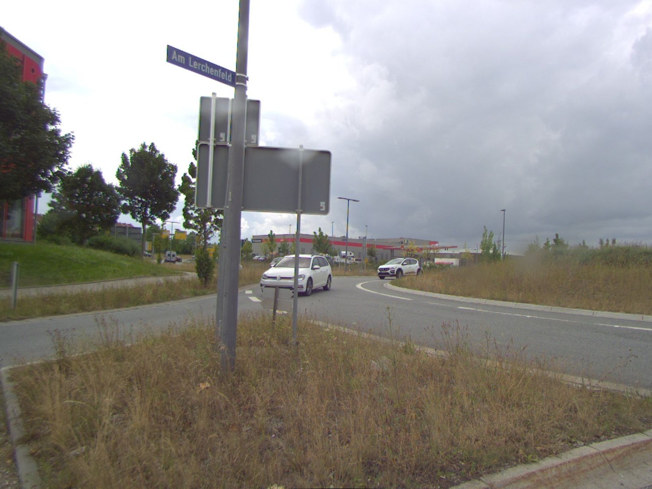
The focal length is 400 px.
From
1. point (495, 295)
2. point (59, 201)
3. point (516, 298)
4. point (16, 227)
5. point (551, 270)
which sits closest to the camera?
point (516, 298)

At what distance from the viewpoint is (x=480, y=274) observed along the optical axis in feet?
54.9

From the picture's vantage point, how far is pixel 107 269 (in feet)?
62.6

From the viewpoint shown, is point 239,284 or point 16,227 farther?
point 16,227

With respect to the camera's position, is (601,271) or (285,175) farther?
(601,271)

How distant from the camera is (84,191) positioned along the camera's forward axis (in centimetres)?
4338

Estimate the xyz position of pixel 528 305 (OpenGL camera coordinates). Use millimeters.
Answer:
(5599, -1608, -10874)

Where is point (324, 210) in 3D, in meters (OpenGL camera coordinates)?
(-0.01, 0.49, -5.94)

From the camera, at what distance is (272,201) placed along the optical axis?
575cm

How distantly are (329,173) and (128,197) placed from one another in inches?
1021

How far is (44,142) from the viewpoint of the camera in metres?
14.5

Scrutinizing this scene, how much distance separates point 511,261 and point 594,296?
621 centimetres

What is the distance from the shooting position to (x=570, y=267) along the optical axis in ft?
49.1

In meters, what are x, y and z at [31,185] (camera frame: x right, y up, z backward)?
(-10.27, 1.97, -14.40)

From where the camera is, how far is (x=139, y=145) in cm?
2734

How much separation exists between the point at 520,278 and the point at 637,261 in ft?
14.2

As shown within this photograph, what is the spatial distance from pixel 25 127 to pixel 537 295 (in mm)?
17373

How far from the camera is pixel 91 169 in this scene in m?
43.0

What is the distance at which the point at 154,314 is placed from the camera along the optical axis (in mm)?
9025

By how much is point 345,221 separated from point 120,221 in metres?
34.6

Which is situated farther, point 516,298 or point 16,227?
point 16,227

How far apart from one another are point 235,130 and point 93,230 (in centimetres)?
4767

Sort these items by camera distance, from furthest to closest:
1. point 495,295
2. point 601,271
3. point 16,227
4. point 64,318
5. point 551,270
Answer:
point 16,227 → point 551,270 → point 601,271 → point 495,295 → point 64,318
